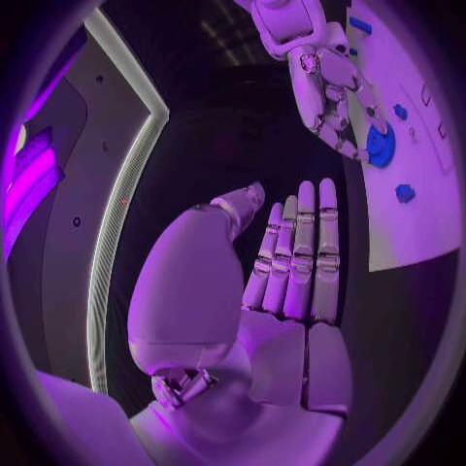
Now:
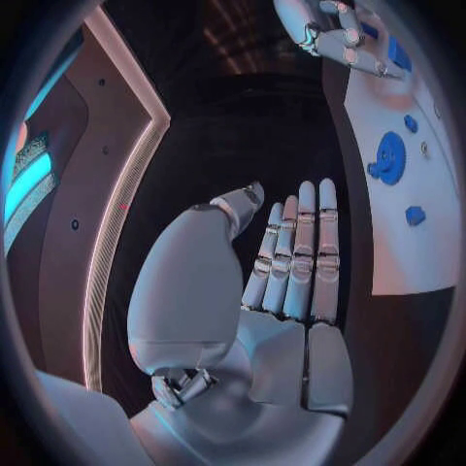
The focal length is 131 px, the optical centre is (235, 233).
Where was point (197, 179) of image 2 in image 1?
[198, 172]
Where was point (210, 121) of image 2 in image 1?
[209, 115]
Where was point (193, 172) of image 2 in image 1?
[194, 165]
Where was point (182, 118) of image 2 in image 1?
[181, 112]
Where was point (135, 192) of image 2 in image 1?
[135, 188]
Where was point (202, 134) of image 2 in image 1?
[201, 128]
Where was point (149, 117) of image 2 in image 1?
[148, 112]
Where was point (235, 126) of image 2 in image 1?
[234, 119]
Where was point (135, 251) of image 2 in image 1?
[137, 246]
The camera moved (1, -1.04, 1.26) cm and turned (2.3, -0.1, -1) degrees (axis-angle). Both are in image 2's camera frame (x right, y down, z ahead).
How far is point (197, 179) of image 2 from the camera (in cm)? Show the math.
Match in image 1: (198, 172)
Lens distortion: too large to triangulate
Depth ≈ 90.6 cm
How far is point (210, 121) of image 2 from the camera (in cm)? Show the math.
Match in image 1: (209, 115)
Lens distortion: too large to triangulate
Depth ≈ 109.4 cm
